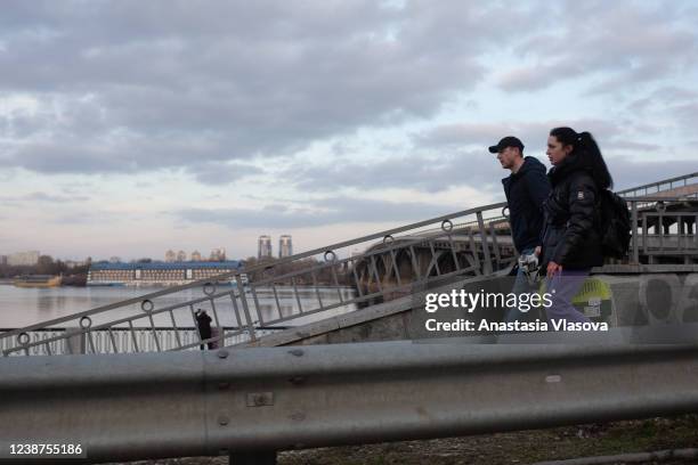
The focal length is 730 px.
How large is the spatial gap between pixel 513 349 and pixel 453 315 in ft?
3.19

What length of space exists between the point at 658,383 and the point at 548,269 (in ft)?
3.75

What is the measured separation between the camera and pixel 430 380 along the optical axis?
9.95ft

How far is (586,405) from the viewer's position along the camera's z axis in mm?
3207

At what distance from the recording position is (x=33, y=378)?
8.82 ft

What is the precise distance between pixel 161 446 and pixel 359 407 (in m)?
0.78

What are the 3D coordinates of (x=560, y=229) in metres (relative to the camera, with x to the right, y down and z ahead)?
(1.32, -0.02, 4.56)

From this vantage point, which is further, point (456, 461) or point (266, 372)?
point (456, 461)

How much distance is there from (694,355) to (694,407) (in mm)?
244

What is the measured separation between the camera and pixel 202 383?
280 centimetres

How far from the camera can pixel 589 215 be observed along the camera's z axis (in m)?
4.35

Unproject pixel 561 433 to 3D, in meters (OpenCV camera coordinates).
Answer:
(1.65, 1.56, 5.69)

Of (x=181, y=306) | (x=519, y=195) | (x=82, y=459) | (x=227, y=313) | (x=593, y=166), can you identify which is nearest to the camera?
(x=82, y=459)

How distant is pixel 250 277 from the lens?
10.1 metres

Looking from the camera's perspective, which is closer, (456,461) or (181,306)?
(456,461)

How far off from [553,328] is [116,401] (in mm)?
2462

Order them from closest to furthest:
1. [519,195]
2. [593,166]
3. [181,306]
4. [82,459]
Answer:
[82,459] < [593,166] < [519,195] < [181,306]

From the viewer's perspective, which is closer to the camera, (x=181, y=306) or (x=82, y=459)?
(x=82, y=459)

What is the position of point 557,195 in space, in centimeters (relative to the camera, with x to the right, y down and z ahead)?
(130, -23, 456)

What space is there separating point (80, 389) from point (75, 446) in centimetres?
21

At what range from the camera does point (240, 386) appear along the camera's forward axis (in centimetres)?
285

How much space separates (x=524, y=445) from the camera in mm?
5266

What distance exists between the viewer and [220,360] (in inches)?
111
